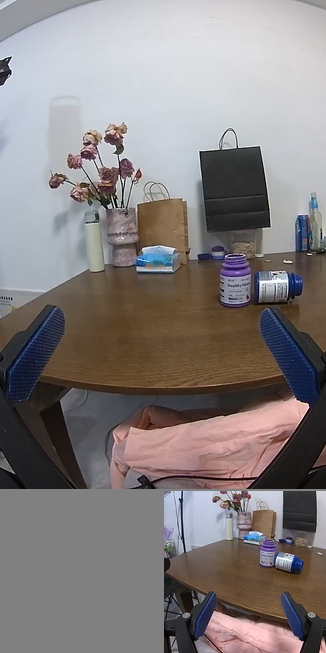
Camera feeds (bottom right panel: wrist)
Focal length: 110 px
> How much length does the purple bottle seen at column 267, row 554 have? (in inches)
4 inches
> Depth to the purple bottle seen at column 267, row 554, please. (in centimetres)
40 centimetres
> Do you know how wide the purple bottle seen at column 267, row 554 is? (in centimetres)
6 centimetres
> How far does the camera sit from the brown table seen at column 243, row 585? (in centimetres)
32 centimetres
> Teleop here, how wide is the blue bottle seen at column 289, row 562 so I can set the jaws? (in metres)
0.06 metres
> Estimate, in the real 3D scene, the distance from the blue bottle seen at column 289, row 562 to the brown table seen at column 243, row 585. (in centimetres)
17 centimetres
